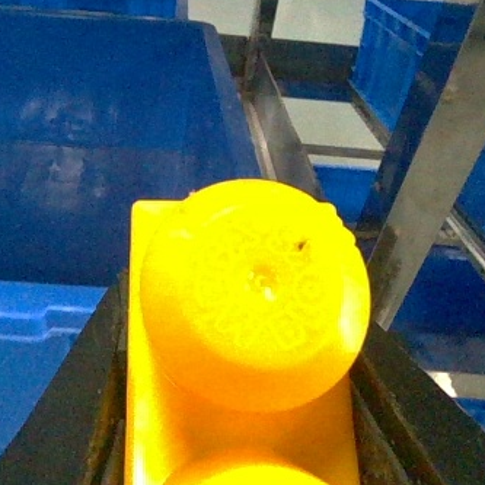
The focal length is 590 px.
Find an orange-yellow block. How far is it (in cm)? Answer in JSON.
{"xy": [249, 302], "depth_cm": 6.6}
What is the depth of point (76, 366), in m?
0.074
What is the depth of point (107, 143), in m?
0.746
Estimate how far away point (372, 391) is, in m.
0.077
